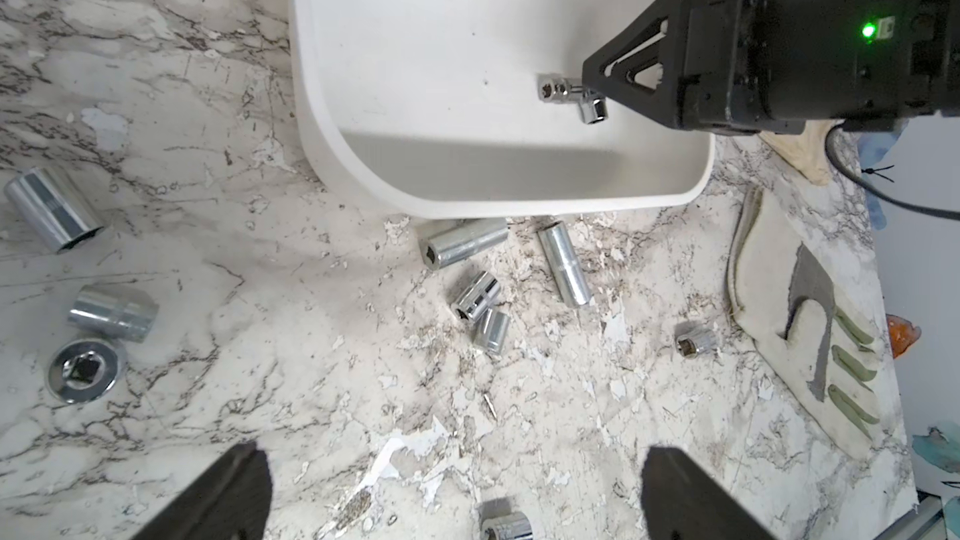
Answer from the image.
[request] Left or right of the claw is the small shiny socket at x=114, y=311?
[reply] left
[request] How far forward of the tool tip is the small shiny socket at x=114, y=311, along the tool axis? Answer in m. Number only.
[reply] 0.065
